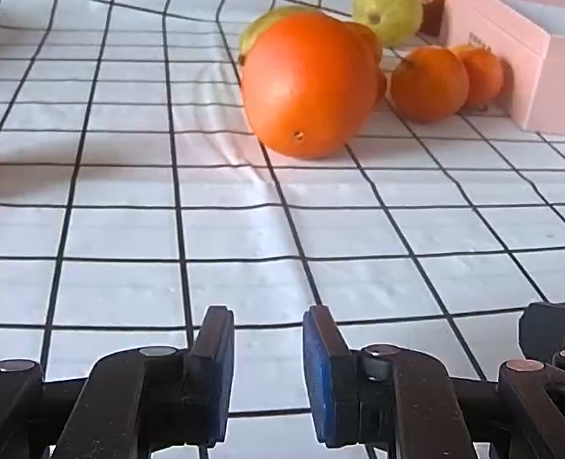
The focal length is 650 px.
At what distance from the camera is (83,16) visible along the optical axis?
0.506 m

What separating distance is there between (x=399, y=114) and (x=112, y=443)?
14.25 inches

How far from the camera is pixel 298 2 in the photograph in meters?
0.581

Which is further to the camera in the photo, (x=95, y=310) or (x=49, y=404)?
(x=95, y=310)

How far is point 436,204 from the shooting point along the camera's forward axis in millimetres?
314

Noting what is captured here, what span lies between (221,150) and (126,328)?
0.473 ft

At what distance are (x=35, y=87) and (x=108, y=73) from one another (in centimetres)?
5.3

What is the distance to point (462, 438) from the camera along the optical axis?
0.255 ft

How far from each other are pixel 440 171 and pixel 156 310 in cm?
18.6

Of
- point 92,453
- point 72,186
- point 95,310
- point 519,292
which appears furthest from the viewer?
point 72,186

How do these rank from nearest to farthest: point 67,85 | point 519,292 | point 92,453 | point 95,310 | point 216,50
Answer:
point 92,453 → point 95,310 → point 519,292 → point 67,85 → point 216,50

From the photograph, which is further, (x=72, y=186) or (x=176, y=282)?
(x=72, y=186)

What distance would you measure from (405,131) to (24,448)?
338 mm

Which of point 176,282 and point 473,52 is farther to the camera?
point 473,52

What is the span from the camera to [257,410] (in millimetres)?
192

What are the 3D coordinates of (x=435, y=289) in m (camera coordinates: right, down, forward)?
(0.061, 0.024, 0.255)

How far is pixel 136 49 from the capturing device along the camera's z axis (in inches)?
18.25

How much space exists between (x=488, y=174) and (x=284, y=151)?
11.6 centimetres

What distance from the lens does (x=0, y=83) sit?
1.263 ft

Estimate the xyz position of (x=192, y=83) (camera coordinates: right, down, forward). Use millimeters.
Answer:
(-59, -95, 415)

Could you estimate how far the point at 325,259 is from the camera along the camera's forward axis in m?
0.264

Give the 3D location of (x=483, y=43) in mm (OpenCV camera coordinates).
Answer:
(156, -141, 471)

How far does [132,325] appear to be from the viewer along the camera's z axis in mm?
218
